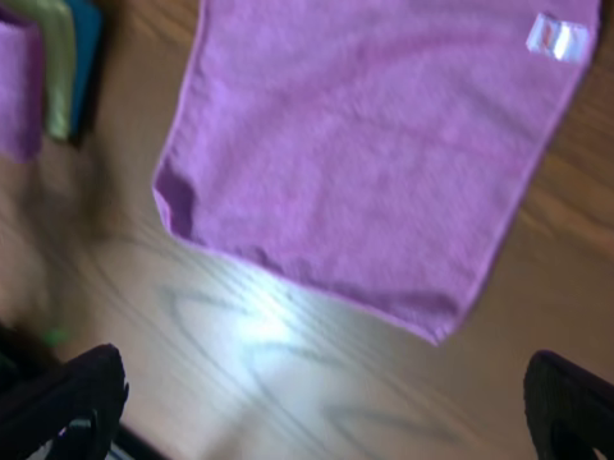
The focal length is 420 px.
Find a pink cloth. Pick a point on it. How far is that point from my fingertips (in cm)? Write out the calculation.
Where the fingertips would meet: pixel (319, 380), depth ~ 9.5 cm
Pink cloth: pixel (370, 109), depth ~ 33.1 cm
Forward = object depth - fingertip depth = 33.1 - 9.5 = 23.6 cm
Right of the fingertips ~ 4.0 cm
Down from the fingertips ~ -13.0 cm
Total distance = sqrt(forward**2 + right**2 + down**2) = sqrt(23.6**2 + 4.0**2 + (-13.0)**2) = 27.2 cm
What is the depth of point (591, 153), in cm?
29.2
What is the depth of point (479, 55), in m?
0.305
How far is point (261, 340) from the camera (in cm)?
38.6
